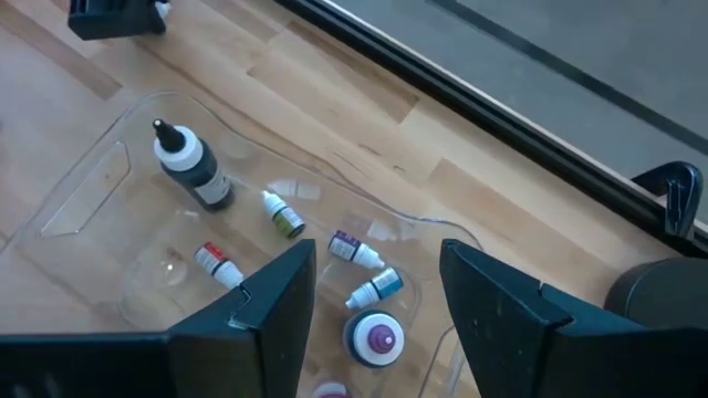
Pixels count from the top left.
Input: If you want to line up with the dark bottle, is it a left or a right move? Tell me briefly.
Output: Confirmed: left.
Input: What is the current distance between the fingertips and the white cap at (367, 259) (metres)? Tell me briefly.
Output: roughly 0.198 m
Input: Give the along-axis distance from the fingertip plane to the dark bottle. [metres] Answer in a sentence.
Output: It's 0.136 m.
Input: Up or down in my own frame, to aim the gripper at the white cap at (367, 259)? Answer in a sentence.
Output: It's down in the gripper's frame.
